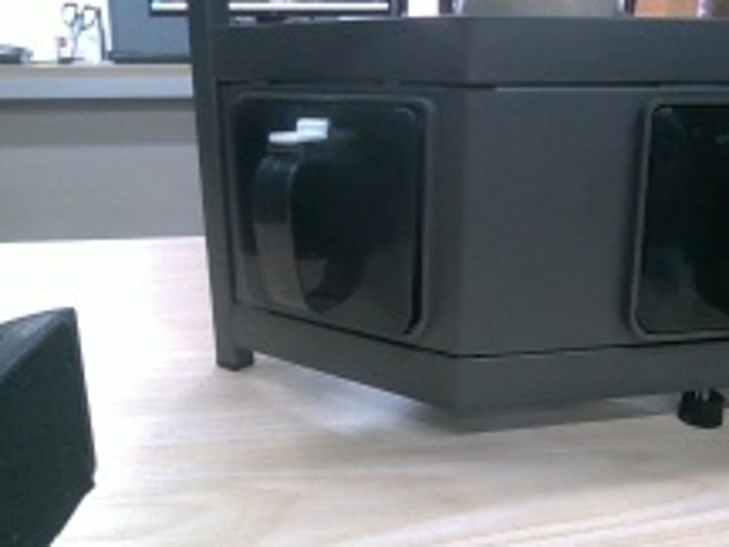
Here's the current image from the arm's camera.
Where in the image can you see any box? Return JSON.
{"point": [548, 200]}
